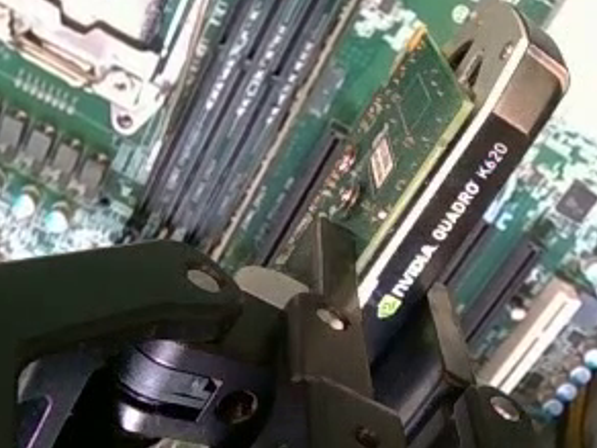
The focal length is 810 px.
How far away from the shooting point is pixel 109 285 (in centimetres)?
9.9

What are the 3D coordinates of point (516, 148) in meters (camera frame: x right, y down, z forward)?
(0.035, -0.012, 0.129)

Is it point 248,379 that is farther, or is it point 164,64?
point 164,64

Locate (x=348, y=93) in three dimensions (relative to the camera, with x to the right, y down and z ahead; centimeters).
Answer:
(1.7, -4.4, 28.1)

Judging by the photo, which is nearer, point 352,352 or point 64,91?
point 352,352

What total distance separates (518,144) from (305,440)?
6.6cm

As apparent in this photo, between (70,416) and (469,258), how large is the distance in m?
0.22

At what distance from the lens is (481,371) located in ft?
1.03

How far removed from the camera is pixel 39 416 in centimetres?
9.2

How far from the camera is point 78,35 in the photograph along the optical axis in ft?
0.91

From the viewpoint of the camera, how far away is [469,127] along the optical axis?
0.420ft

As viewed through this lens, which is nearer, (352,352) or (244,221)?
(352,352)

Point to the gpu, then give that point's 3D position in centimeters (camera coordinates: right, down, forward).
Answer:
(473, 168), at (2.8, -0.9, 13.0)

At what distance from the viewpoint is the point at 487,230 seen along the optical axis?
29.3cm

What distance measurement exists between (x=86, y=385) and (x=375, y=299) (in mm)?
53

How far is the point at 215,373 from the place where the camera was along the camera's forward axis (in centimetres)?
11.1

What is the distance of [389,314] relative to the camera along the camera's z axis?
0.455ft

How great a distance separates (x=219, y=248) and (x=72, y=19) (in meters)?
0.09
